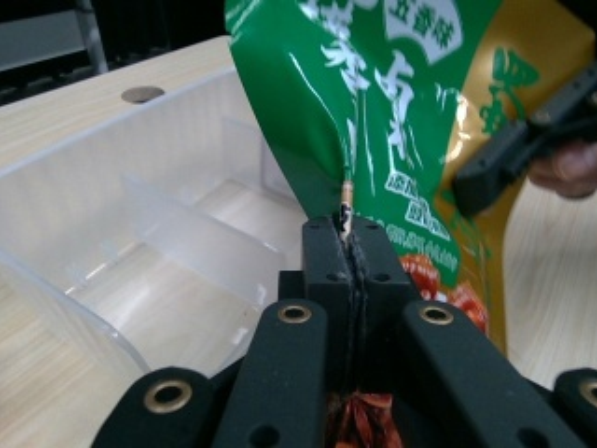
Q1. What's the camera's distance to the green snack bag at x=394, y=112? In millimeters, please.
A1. ~151 mm

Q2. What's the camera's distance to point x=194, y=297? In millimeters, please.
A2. ~264 mm

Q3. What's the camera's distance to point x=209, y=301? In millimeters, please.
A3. ~263 mm

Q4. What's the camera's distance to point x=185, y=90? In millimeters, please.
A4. ~287 mm

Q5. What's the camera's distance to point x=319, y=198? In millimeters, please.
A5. ~150 mm

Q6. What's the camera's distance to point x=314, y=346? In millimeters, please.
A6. ~63 mm

